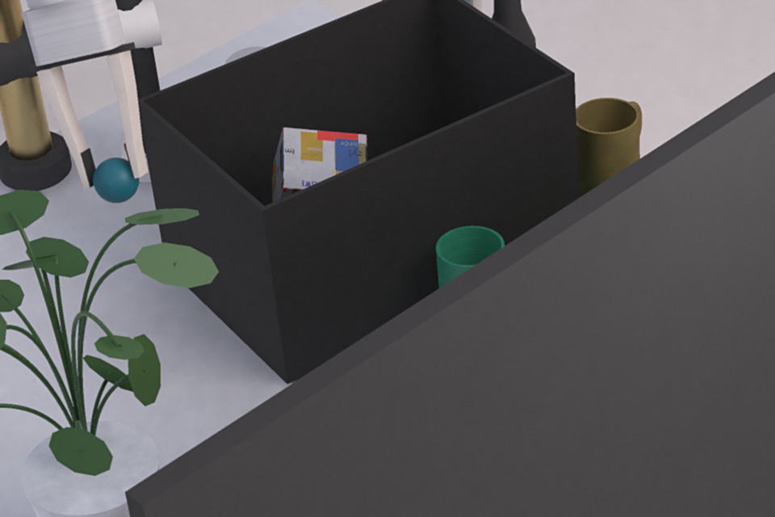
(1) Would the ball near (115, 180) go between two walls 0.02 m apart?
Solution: No
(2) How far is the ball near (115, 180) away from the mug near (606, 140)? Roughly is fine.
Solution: The 3D distance between the ball near (115, 180) and the mug near (606, 140) comes to 0.6 m.
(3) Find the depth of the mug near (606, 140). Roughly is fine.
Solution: Relative to the camera, the mug near (606, 140) sits at a depth of 2.3 m.
